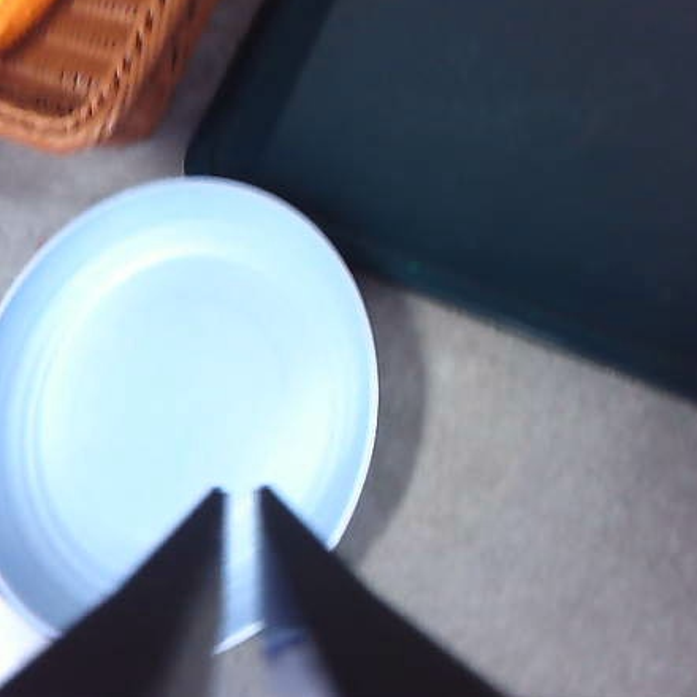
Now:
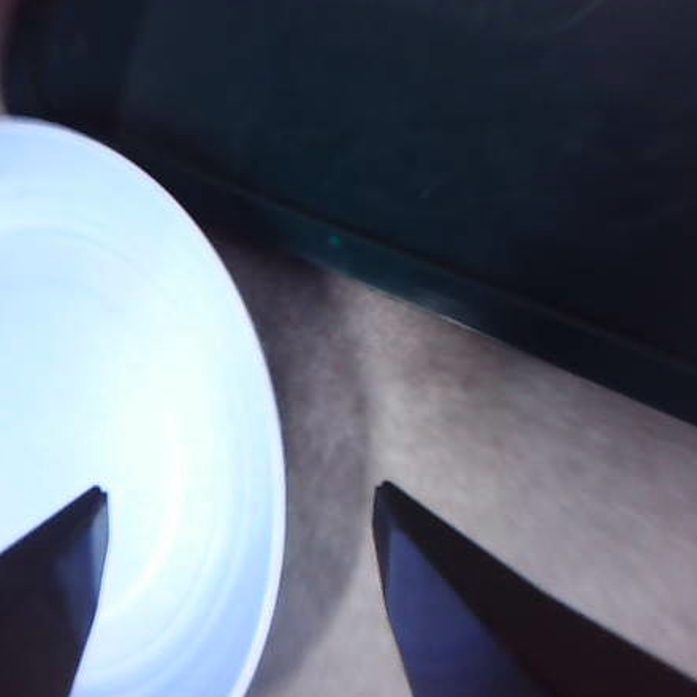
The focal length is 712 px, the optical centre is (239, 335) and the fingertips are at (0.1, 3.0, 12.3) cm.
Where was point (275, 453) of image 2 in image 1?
[371, 409]
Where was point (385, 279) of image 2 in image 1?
[445, 292]
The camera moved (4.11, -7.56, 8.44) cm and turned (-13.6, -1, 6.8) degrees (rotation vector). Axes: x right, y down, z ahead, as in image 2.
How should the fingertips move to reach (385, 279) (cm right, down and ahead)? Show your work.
In image 1: (445, 292)
Lens distortion: small
With the camera's turn undone = (445, 292) rotated by (13.6, 1, -6.8) degrees = (452, 89)
Shift in y = 89 - 279 = -190 px
Pixels from centre = 89 - 335 = -246 px
Depth = (focal length × move down - pixels from centre × move ahead) / shift = (712 × (-7.56) - (-246) × 8.44) / (-190) = (-5382.72 - (-2076.24)) / (-190) = -3306.48 / (-190) = 17.4 cm
Right of the camera = (x - centre x) × depth / focal length = (385 - 239) × 17.4 / 712 = 3.6 cm
Down from the camera = (y - centre y) × depth / focal length = (279 - 335) × 17.4 / 712 = -1.4 cm
Offset = (right, down, depth) - fingertips = (3.6, -1.4, 17.4) - (0.1, 3.0, 12.3) = (3.5, -4.4, 5.1) cm
Between the fingers? no
